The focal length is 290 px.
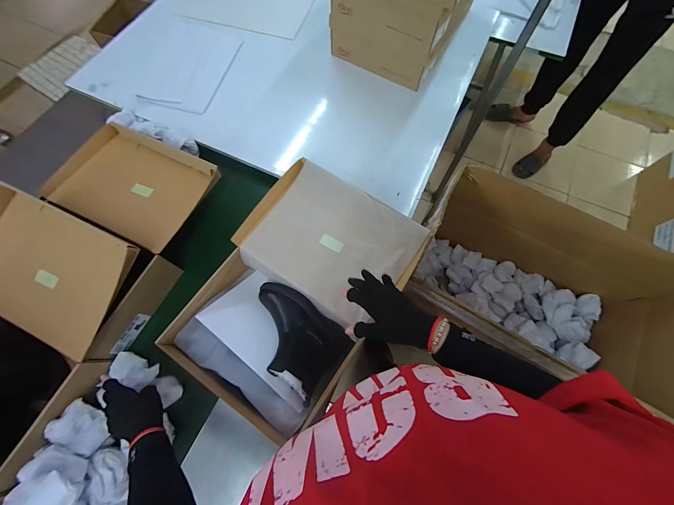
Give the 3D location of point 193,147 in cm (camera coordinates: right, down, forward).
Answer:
(-42.8, -31.4, 85.9)

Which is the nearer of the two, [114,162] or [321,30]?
[114,162]

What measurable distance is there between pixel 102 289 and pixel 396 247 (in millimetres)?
703

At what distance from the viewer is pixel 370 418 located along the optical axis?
28.5cm

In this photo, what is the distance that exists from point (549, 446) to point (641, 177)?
2332 millimetres

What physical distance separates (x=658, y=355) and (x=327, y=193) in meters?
0.906

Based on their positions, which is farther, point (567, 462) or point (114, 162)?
point (114, 162)

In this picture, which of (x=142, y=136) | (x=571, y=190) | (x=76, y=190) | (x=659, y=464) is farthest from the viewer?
(x=571, y=190)

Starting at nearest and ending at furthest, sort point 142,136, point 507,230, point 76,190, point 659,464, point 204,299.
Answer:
point 659,464 → point 204,299 → point 76,190 → point 142,136 → point 507,230

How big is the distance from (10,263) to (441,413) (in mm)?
915

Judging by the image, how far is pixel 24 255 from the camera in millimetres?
648

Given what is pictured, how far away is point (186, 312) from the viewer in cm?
60.0

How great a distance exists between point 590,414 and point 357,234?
45.4 cm

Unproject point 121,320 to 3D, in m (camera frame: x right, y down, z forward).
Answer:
(-0.495, 0.156, 0.662)

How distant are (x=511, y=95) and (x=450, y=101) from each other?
1.628 meters

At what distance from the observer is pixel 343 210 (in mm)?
646

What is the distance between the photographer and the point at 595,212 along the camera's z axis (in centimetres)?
178.3

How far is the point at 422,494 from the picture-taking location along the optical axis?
0.202 m

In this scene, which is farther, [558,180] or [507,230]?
[558,180]

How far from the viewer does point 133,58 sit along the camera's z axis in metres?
0.959

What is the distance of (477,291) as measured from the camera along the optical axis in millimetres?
988

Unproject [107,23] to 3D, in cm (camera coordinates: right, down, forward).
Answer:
(-128.1, -128.1, 161.0)

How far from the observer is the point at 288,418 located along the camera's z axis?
22.86 inches
